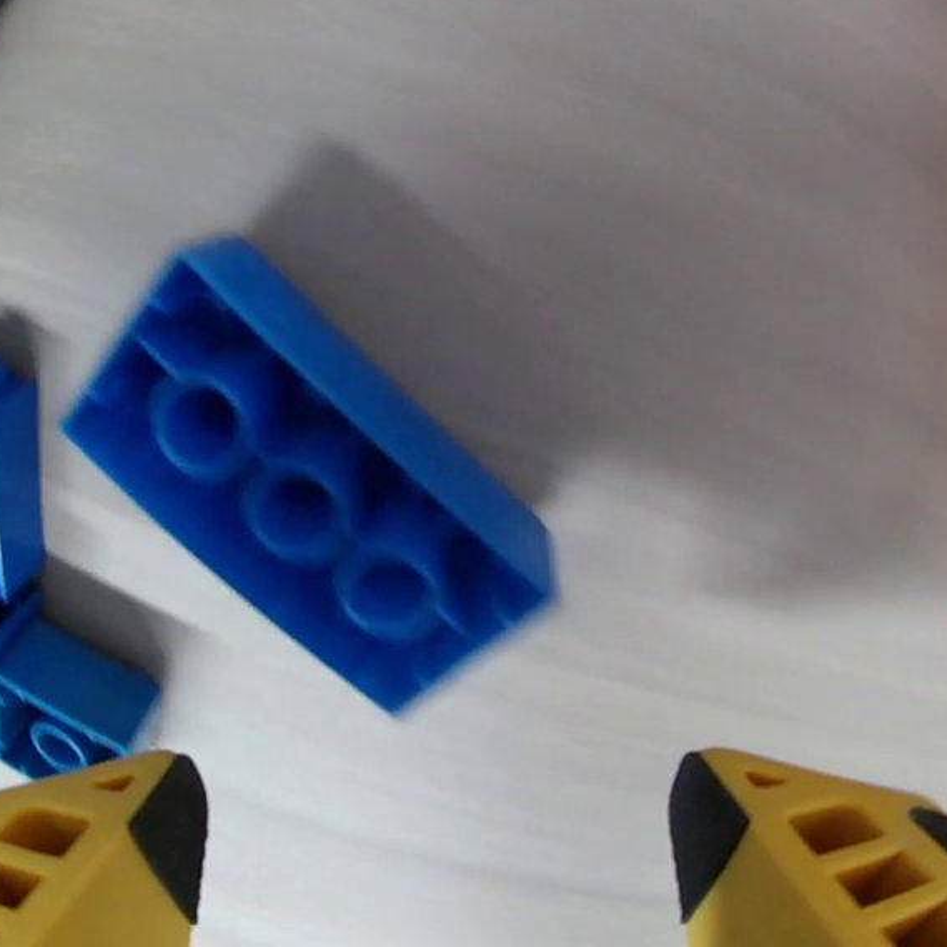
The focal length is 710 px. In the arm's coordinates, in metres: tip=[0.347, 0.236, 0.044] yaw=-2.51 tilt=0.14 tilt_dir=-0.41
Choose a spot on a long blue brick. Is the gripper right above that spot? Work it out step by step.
Long blue brick: at (303, 476)
Spot straight below the gripper: (476, 670)
Gap right in the image ≈ -0.022 m
Gap up in the image ≈ 0.043 m
Image right, in the arm's axes = (cos(yaw), sin(yaw)) = (cos(-2.51), sin(-2.51)) = (-0.807, -0.590)
Image up, in the arm's axes = (-sin(yaw), cos(yaw)) = (0.590, -0.807)
Move = gap right × image right + gap up × image up = -0.022 × (-0.807, -0.590) + 0.043 × (0.590, -0.807) = (0.043, -0.022) m
Target = tip + move = (0.347, 0.236) + (0.043, -0.022) = (0.390, 0.214) m
Distance to move = √(0.043² + (-0.022)²) = 0.048 m
Lined up (within 0.02 m)? 0.048 ≥ 0.02, so no
